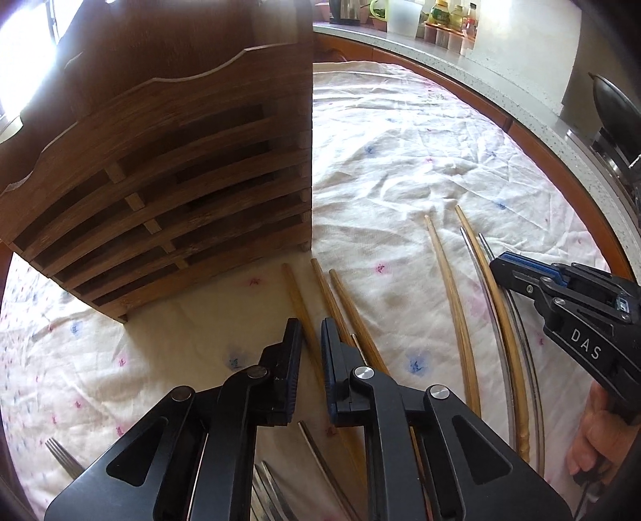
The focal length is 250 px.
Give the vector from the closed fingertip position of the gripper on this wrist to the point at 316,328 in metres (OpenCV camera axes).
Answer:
(0.005, 0.000, -0.003)

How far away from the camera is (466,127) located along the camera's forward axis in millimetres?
245

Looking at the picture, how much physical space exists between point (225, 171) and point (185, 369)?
0.104m

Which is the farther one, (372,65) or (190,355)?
(372,65)

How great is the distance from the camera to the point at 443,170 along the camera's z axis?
19.3 cm

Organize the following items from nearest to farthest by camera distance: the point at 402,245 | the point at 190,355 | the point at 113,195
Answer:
1. the point at 113,195
2. the point at 190,355
3. the point at 402,245

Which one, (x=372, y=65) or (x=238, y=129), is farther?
(x=372, y=65)

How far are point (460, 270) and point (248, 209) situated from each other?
13.5 centimetres

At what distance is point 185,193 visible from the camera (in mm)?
84

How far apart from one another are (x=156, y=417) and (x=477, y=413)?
0.149 meters

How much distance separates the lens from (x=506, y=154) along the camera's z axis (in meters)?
0.217

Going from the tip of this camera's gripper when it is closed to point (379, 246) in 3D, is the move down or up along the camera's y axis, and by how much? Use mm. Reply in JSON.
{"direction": "up", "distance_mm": 45}

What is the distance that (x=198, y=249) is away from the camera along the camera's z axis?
111 millimetres

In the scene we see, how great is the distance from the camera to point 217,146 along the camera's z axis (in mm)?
75

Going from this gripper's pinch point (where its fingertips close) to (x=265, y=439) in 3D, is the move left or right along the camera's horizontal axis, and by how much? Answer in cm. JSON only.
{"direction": "left", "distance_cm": 2.1}

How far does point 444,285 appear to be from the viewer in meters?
0.137

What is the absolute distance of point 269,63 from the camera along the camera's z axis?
0.187 ft

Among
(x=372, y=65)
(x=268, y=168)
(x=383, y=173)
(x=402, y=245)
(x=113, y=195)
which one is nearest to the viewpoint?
(x=113, y=195)

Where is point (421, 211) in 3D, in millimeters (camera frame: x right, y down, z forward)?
(84, -38, 167)

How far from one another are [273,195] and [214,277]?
68 mm

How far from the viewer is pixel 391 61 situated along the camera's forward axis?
46.4 centimetres

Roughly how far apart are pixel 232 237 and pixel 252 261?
0.091 feet

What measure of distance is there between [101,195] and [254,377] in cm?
8.5

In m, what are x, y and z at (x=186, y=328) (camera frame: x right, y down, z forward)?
(-0.070, 0.038, 0.127)

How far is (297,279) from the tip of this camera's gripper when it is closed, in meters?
0.029

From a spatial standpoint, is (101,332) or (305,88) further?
(101,332)

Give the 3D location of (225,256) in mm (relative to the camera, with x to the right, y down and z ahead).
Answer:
(-44, -4, 126)
